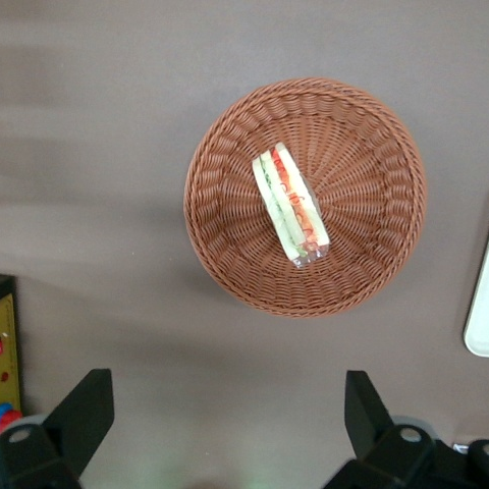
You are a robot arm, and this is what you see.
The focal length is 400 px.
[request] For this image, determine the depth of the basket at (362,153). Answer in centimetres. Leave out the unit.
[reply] 50.3
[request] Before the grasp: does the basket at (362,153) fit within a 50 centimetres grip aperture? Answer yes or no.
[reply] yes
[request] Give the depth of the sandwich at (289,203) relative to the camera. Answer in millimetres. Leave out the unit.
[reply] 442
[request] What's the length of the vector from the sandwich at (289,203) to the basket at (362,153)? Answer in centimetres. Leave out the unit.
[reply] 13.4
